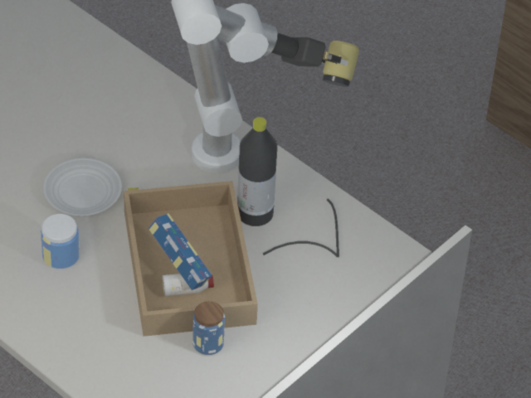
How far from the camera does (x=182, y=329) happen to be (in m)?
4.53

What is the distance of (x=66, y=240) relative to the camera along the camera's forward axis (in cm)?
458.5

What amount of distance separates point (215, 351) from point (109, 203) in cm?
50.6

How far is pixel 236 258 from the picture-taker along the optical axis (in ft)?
15.39

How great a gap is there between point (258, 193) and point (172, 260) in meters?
0.27

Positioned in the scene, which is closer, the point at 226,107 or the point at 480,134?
the point at 226,107

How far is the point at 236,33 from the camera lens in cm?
459.7

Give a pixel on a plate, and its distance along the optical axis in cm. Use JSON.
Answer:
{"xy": [82, 186], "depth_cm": 482.2}

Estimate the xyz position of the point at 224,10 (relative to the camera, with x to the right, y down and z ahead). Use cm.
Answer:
(-9.4, -43.1, 457.5)

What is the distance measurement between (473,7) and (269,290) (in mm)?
2244

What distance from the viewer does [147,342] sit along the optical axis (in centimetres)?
451.7

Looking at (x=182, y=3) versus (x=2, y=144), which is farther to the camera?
(x=2, y=144)

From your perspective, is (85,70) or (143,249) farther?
(85,70)

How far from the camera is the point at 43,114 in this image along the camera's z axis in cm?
498.8

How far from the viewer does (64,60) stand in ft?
16.79

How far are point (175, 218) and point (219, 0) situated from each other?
1942 mm

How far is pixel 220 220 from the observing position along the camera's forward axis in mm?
4768

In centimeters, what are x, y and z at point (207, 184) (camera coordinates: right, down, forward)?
(-13.7, -3.4, 474.7)
